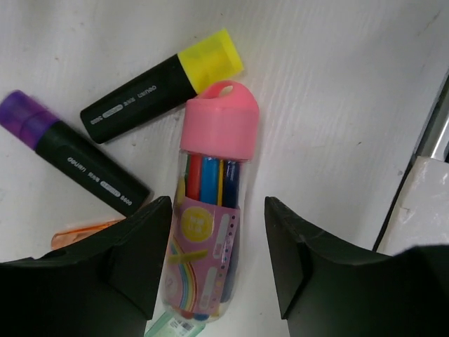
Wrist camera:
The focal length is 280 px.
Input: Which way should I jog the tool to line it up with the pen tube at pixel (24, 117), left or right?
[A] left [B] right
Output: [A]
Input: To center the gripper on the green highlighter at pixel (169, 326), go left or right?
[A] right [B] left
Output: [B]
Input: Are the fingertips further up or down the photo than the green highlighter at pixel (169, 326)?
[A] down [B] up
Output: [B]
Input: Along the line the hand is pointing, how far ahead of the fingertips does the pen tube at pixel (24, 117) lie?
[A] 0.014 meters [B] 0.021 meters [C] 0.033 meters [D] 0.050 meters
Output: [D]
